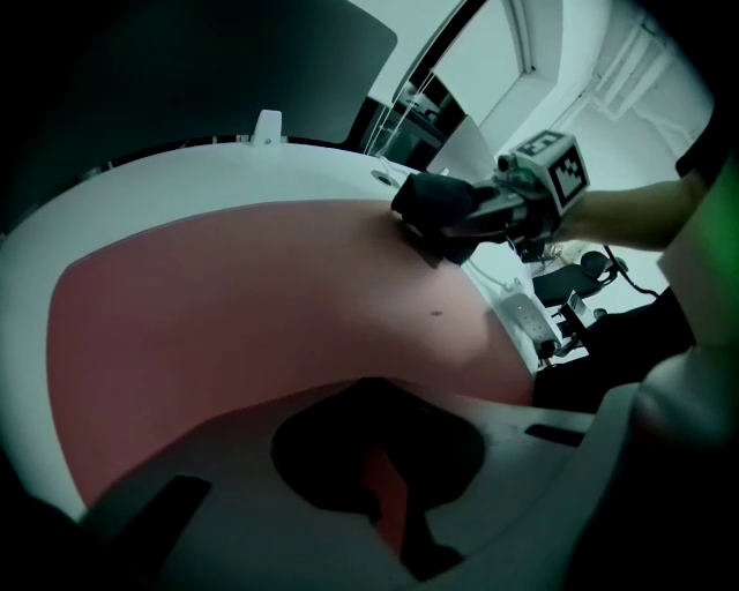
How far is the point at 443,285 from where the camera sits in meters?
0.20

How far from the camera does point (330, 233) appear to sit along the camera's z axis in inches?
6.24

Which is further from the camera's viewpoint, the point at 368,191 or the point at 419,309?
the point at 368,191

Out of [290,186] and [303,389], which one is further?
[290,186]

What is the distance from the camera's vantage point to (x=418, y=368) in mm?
127

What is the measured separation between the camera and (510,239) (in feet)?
0.60

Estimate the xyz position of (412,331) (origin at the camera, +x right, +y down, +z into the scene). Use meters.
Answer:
(0.036, 0.032, 0.143)

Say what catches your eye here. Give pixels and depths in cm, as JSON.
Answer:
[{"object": "cloth", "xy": [431, 202], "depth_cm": 15.1}]

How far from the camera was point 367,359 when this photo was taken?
0.11 metres

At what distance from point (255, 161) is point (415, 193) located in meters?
0.21

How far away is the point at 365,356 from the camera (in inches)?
4.47

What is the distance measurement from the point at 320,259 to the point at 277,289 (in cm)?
4.4

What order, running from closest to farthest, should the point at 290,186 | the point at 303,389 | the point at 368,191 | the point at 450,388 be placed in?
the point at 303,389
the point at 450,388
the point at 290,186
the point at 368,191

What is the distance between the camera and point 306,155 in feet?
0.77

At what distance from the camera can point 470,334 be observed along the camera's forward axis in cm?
18.2

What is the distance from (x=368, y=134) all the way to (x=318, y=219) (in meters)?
0.62

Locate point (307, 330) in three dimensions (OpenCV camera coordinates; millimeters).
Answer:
(-39, 23, 104)

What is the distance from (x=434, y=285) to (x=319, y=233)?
0.14m
